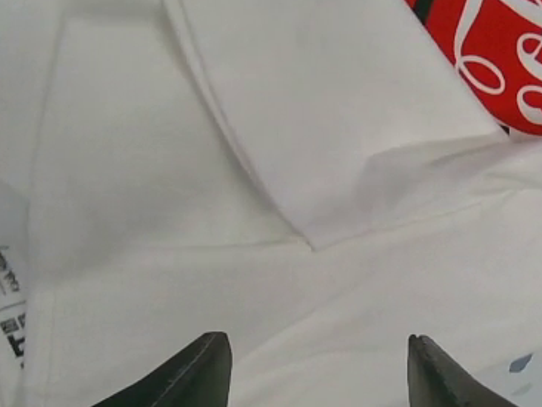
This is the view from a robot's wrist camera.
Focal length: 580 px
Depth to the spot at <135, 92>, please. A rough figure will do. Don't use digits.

twenty centimetres

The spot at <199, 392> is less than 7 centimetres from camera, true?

no

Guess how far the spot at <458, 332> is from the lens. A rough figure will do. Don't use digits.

twenty-nine centimetres

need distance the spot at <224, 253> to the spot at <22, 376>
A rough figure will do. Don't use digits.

eight centimetres

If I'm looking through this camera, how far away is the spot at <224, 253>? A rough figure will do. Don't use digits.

twenty-three centimetres

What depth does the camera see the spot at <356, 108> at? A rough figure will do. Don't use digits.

twenty-three centimetres

